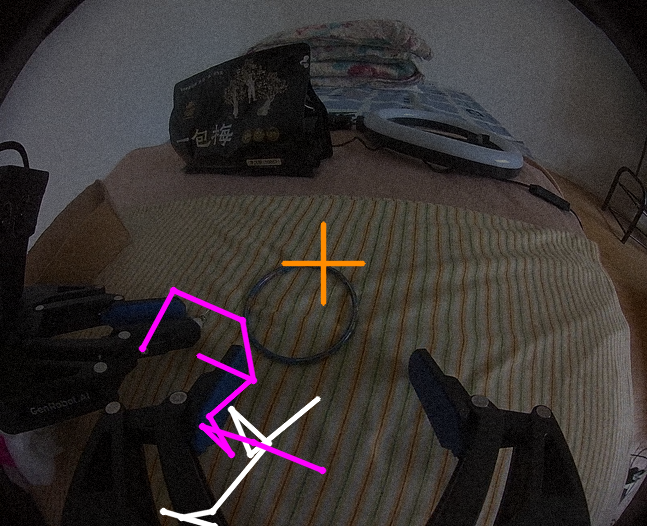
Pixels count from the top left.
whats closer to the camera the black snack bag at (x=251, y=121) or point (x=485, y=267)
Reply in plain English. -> Comparing the black snack bag at (x=251, y=121) and point (x=485, y=267), the smaller distance from the camera belongs to point (x=485, y=267).
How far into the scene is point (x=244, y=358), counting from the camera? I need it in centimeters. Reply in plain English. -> From the lens, point (x=244, y=358) is about 10.8 cm away.
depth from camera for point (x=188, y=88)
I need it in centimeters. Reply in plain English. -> The range from the camera to point (x=188, y=88) is 23.0 cm.
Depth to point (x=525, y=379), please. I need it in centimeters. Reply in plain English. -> From the viewpoint of this photo, point (x=525, y=379) is 10.3 cm away.
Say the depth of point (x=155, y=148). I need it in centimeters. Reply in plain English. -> Looking through the camera, point (x=155, y=148) is about 46.2 cm away.
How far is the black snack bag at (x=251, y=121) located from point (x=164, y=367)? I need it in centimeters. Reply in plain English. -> Measured point to point, the black snack bag at (x=251, y=121) and point (x=164, y=367) are 25.8 cm apart.
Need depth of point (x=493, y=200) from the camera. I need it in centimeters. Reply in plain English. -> Measured from the camera, point (x=493, y=200) is 21.1 cm away.
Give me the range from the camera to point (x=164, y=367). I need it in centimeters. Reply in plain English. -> Point (x=164, y=367) appears at a camera distance of 13.0 cm.
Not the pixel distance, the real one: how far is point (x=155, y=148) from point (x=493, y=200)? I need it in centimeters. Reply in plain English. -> The segment joining point (x=155, y=148) and point (x=493, y=200) has a length of 70.8 cm.
